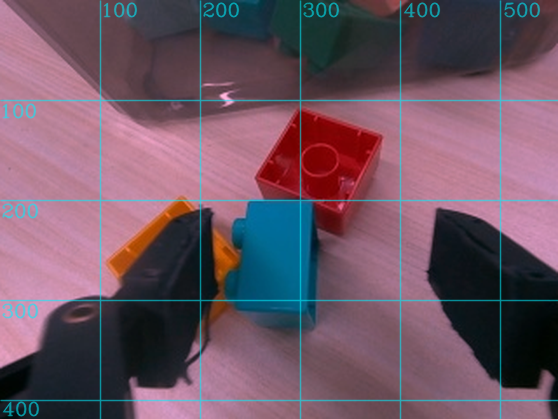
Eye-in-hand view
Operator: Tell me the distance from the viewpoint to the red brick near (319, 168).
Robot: Roughly 133 mm from the viewpoint.
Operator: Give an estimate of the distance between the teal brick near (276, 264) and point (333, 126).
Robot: Around 55 mm, point to point.
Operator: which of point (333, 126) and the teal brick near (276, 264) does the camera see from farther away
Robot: The more distant is point (333, 126).
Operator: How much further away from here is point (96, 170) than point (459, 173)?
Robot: That's about 26 mm.
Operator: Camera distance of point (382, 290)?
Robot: Close to 126 mm.
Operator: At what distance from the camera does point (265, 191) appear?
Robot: Close to 130 mm.
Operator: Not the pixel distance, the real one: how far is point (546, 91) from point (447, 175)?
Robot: About 58 mm.
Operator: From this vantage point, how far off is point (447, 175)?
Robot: Somewhere near 140 mm.
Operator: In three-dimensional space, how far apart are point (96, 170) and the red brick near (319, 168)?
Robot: Just about 98 mm.
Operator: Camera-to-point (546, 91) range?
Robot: Close to 149 mm.
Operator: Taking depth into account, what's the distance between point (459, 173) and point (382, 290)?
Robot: Roughly 54 mm in a straight line.
